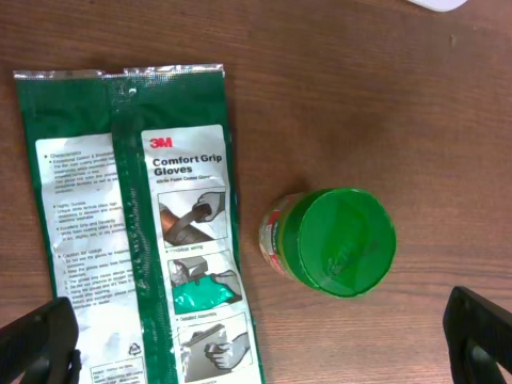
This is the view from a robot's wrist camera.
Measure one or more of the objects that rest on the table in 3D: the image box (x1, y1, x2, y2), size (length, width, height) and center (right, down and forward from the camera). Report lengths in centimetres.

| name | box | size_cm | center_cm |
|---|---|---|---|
| green-lidded container | [259, 189, 396, 298] | [6.8, 6.2, 8.5] | [4.1, 3.3, 24.5] |

